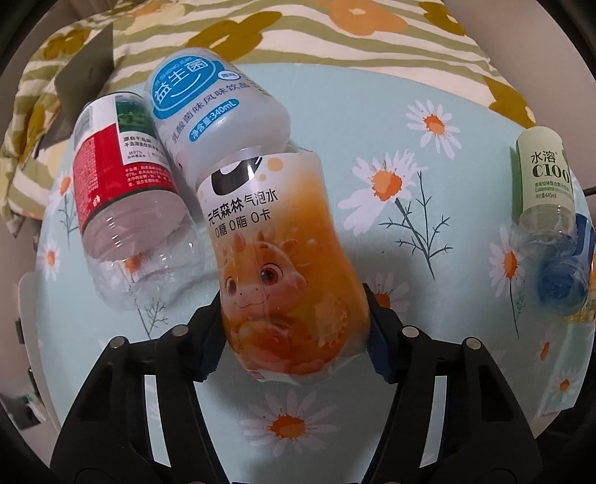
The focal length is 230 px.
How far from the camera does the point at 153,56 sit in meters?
0.404

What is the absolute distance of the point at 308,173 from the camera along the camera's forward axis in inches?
3.22

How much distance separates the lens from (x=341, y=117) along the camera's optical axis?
0.144 metres

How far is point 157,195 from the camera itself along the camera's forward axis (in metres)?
0.087

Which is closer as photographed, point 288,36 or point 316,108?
point 316,108

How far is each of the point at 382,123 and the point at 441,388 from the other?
19.9 cm

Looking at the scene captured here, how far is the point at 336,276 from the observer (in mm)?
76

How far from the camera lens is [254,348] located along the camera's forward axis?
0.222ft

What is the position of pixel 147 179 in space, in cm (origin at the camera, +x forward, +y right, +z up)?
(8.6, -6.7, 2.2)

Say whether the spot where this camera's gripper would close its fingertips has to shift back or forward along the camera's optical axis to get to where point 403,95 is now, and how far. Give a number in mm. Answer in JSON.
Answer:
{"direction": "forward", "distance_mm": 19}

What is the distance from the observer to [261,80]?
0.150 m

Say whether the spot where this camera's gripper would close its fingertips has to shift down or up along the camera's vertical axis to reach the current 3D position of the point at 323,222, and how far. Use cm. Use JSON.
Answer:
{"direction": "up", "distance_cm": 3.7}

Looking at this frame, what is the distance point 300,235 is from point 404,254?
8.5cm

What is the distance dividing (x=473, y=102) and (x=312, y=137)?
0.597 ft

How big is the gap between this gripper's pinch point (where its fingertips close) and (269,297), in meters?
0.064

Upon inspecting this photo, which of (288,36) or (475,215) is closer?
(475,215)

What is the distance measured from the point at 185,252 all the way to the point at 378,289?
0.112 m

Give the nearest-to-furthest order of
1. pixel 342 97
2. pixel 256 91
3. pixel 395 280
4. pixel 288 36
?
pixel 256 91
pixel 395 280
pixel 342 97
pixel 288 36

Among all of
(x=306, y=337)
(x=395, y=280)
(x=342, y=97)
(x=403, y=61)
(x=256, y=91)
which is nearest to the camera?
(x=306, y=337)

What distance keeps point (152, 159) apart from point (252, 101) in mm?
57

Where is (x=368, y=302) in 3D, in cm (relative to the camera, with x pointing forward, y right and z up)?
(9.1, 3.1, -3.2)

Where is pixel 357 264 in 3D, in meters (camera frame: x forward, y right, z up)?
(0.127, 0.035, -0.021)

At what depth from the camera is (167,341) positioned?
0.211 feet

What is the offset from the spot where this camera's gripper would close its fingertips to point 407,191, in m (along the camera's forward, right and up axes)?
(0.004, 0.072, 0.058)

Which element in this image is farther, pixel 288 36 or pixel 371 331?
pixel 288 36

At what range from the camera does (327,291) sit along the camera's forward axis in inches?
2.81

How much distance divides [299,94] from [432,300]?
168 mm
